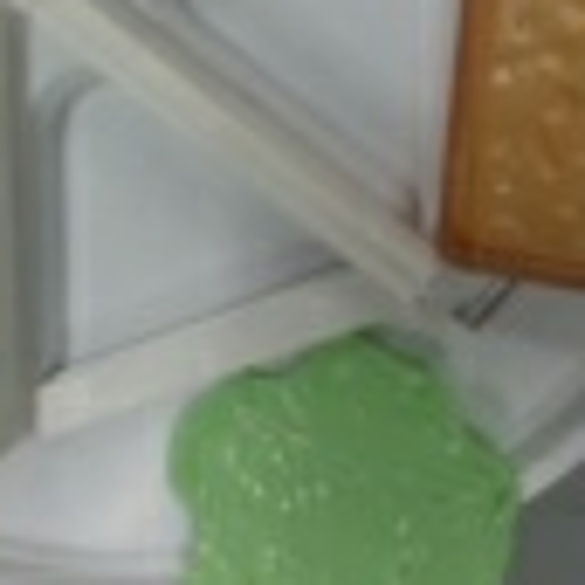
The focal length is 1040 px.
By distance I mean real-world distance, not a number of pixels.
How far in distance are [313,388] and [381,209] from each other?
1.63 inches

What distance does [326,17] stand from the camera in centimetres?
17.7

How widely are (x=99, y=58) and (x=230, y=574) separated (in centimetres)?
10.4

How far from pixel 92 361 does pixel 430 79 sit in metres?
0.086

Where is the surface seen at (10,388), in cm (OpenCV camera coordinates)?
(-5.3, 1.8, 20.0)

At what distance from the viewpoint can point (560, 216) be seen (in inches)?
6.45

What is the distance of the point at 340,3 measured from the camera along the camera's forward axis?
176mm

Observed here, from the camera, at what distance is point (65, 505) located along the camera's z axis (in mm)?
225

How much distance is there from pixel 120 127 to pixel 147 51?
0.028m

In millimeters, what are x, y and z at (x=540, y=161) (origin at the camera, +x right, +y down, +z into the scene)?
(39, -20, 162)

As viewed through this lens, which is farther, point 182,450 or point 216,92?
point 182,450

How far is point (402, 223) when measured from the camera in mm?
176

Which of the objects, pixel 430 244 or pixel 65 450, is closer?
pixel 430 244

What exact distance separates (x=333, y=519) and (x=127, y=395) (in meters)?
0.047

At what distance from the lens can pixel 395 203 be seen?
7.05 inches

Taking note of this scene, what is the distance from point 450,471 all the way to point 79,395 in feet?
0.240

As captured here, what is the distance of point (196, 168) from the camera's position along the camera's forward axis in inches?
7.60

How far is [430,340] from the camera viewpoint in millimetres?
194

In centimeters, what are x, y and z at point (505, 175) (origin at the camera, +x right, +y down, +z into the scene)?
(3.4, -1.9, 16.5)

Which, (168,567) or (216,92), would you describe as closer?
(216,92)

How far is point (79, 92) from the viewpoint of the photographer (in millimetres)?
191
